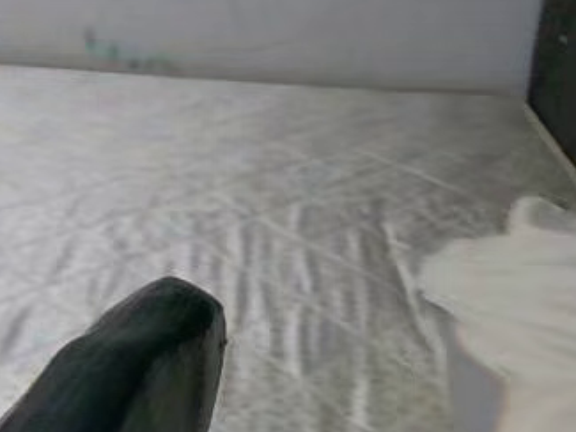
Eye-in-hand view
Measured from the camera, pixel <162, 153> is 112.5 centimeters away.
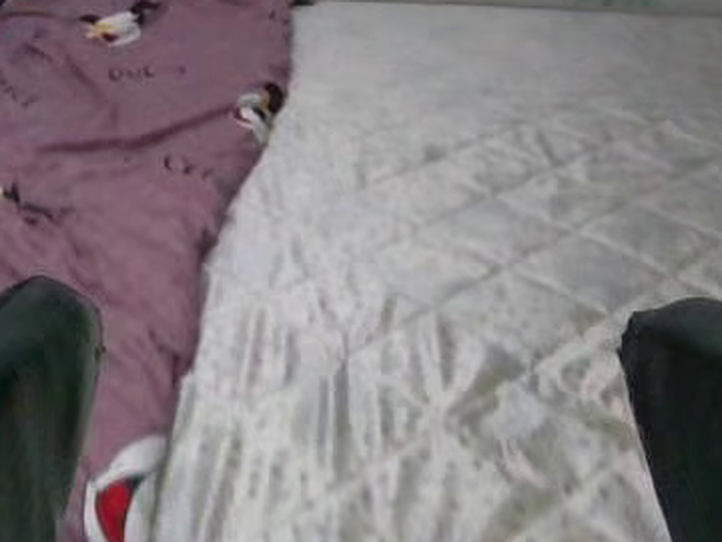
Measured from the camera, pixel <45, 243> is 65.8 centimeters away.
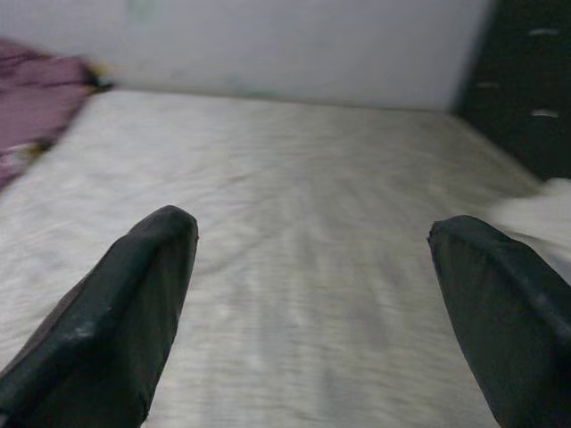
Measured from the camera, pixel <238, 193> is 79.5 centimeters away.
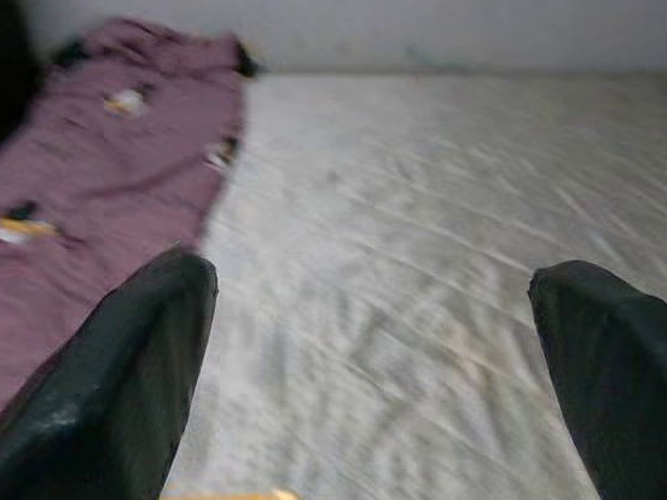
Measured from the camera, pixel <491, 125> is 105.2 centimeters away.
